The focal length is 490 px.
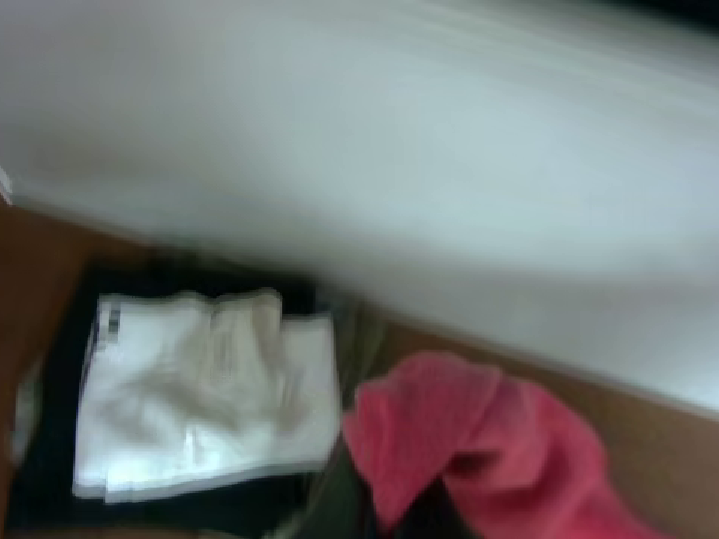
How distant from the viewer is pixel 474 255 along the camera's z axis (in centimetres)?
50.6

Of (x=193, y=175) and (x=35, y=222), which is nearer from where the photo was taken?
(x=193, y=175)

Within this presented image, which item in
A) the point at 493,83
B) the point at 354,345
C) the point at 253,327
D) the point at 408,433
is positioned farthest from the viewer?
the point at 354,345

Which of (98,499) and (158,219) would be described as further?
(158,219)

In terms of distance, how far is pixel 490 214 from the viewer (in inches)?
17.87

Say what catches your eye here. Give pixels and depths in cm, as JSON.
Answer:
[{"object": "white garment", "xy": [195, 396], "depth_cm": 44.8}]

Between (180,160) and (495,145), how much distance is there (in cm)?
32.9

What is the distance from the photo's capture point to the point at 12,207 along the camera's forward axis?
65.1 cm

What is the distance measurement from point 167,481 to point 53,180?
42.1cm

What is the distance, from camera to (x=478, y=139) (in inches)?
15.46

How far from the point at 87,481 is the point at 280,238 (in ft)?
0.996

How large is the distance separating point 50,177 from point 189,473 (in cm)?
42.6

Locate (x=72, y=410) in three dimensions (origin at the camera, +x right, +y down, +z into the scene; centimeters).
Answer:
(-24.5, 12.1, 43.0)

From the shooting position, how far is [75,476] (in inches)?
16.40

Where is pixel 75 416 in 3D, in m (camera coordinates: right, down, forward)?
(-0.241, 0.126, 0.426)

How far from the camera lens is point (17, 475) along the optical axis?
42.7cm

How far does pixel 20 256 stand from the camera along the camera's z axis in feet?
2.006

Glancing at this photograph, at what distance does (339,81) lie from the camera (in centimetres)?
39.0
